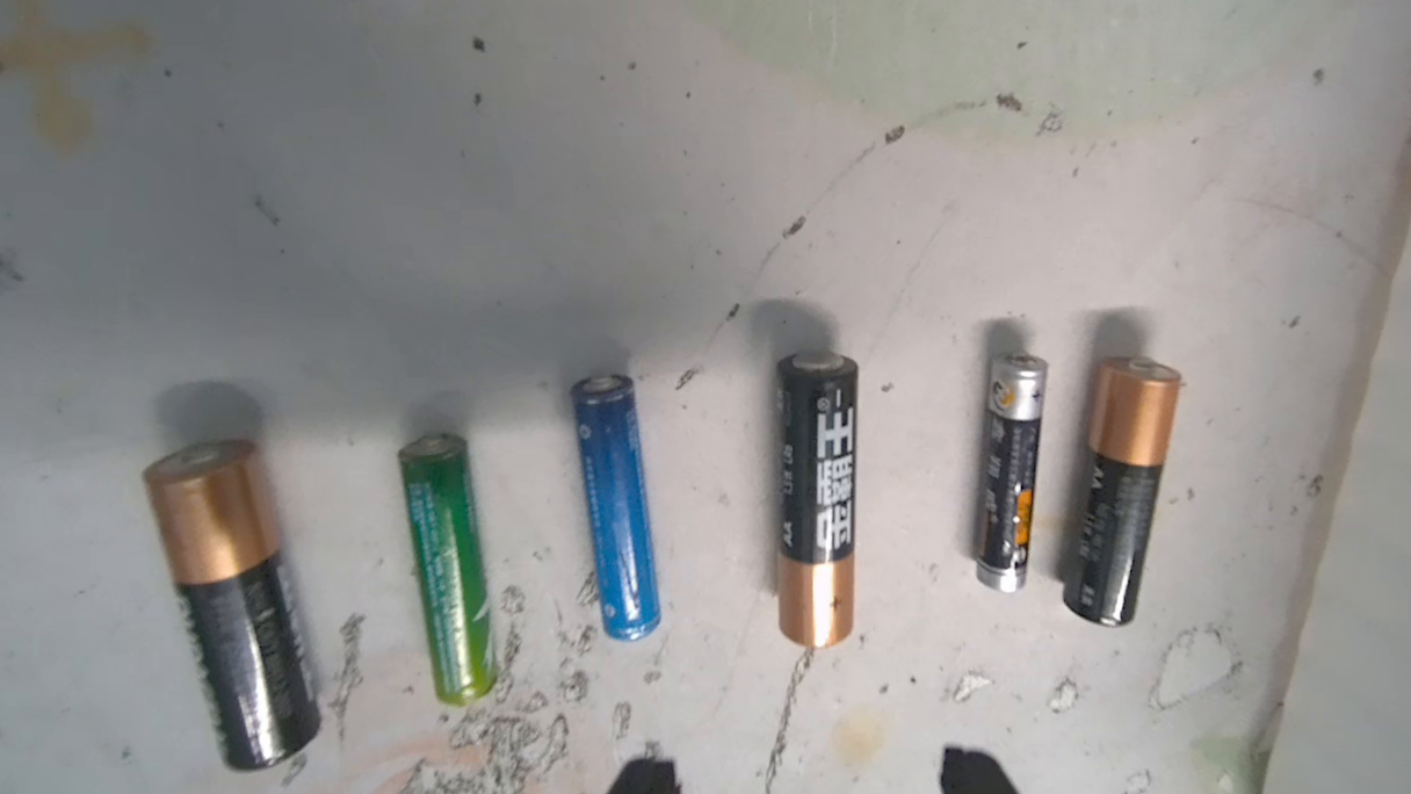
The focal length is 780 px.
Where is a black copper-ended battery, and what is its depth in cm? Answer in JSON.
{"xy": [209, 504], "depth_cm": 11.5}
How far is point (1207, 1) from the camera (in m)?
0.138
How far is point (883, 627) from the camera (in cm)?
15.7
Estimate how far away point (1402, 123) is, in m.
0.152
